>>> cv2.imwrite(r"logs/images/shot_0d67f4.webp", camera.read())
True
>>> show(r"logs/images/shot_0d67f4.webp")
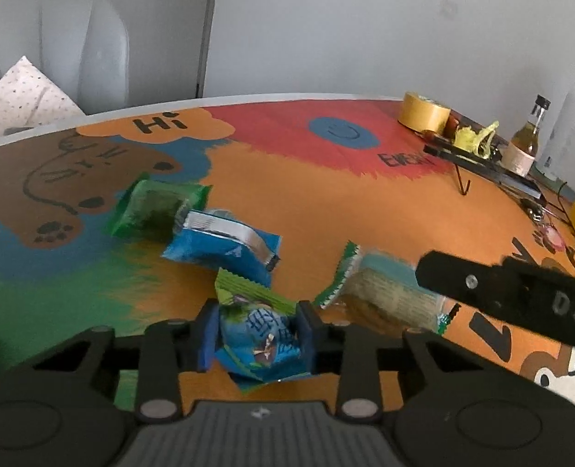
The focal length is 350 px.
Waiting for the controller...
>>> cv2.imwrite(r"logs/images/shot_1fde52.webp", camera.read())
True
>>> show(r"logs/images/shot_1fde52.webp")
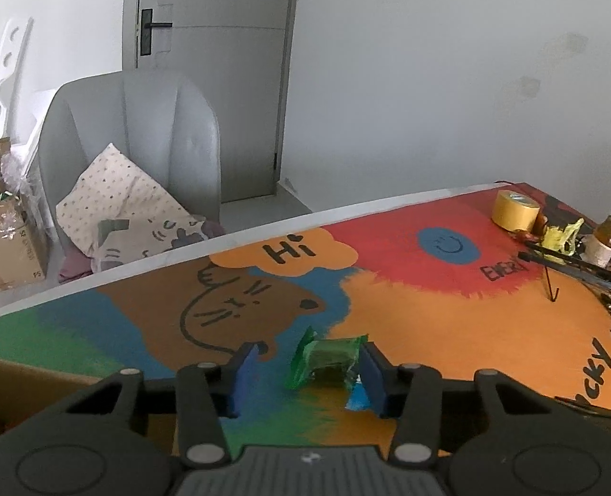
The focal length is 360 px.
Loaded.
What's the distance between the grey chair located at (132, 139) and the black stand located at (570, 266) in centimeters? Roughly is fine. 99 cm
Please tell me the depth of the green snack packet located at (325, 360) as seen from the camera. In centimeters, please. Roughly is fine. 25 cm
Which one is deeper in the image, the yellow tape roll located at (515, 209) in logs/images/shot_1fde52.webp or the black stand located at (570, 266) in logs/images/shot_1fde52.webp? the yellow tape roll
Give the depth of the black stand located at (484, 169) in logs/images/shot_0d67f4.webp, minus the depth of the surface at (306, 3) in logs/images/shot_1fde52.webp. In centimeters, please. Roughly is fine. -107 cm
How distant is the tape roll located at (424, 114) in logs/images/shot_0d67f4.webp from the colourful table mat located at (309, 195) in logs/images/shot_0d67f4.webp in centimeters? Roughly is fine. 31 cm
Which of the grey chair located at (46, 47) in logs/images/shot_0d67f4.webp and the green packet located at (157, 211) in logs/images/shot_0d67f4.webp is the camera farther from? the grey chair
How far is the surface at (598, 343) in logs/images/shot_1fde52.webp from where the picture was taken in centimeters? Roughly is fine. 31 cm
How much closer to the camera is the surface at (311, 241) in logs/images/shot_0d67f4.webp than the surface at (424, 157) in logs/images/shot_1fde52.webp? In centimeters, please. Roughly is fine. 93 cm
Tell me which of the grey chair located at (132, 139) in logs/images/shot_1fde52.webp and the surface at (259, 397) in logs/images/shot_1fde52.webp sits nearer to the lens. the surface at (259, 397) in logs/images/shot_1fde52.webp
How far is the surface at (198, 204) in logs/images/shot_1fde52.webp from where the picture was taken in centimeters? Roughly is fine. 90 cm
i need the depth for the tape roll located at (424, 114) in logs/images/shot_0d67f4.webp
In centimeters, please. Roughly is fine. 48 cm
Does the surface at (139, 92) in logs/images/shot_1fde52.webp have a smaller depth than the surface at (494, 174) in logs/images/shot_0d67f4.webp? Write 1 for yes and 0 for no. 0
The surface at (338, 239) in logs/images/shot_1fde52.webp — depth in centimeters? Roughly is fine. 44 cm
